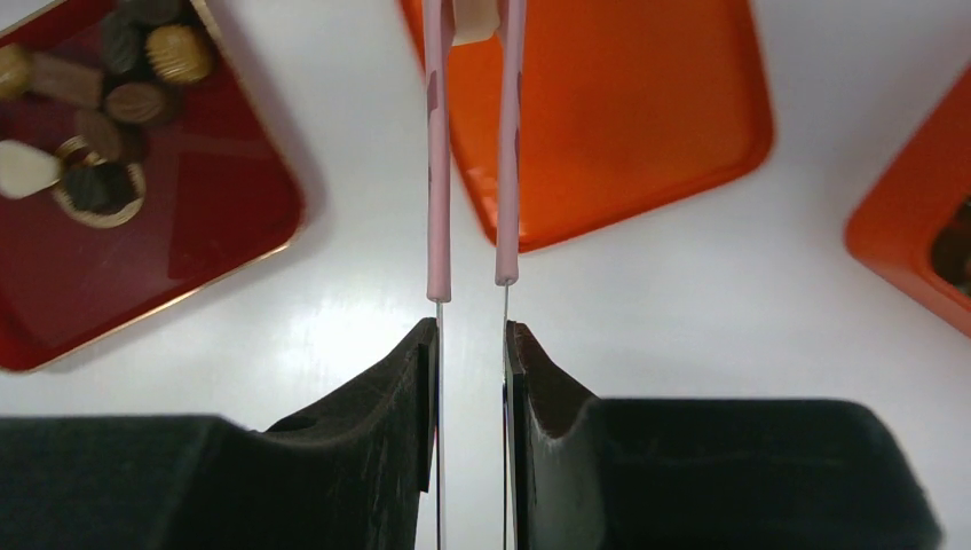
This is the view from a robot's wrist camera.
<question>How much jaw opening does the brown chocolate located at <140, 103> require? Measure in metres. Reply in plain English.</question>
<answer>The true width of the brown chocolate located at <140, 103> is 0.023 m.</answer>
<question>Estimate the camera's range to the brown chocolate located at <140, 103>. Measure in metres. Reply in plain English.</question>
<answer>The brown chocolate located at <140, 103> is at a depth of 0.278 m.</answer>
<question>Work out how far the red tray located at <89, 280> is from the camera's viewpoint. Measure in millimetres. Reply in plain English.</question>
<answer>The distance between the lens and the red tray located at <89, 280> is 316 mm.</answer>
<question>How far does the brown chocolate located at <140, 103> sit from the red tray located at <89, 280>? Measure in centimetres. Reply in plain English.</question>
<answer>The red tray located at <89, 280> and the brown chocolate located at <140, 103> sit about 12.3 cm from each other.</answer>
